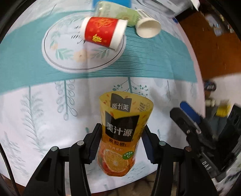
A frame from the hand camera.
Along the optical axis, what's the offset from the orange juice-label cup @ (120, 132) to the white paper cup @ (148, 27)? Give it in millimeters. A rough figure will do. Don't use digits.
one hundred eight millimetres
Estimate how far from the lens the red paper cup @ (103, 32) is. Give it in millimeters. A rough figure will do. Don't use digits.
one hundred twenty-one millimetres
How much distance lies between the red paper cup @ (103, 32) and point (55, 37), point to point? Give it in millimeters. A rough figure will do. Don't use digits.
one hundred twenty-one millimetres
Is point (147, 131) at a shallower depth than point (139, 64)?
yep
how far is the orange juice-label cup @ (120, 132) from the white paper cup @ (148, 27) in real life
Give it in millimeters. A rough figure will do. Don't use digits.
two hundred seventy-three millimetres
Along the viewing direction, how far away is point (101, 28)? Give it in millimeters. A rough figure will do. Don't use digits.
one hundred sixteen millimetres
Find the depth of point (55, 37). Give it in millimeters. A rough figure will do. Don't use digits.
one hundred twenty-nine millimetres
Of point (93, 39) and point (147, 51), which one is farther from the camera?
point (147, 51)
